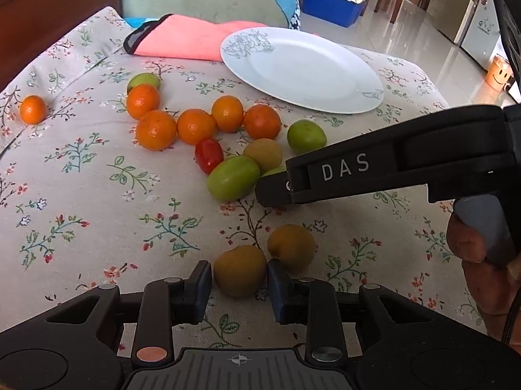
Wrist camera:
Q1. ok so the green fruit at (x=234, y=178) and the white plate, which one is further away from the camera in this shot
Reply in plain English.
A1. The white plate, I'd say.

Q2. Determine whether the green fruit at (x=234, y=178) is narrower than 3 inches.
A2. Yes.

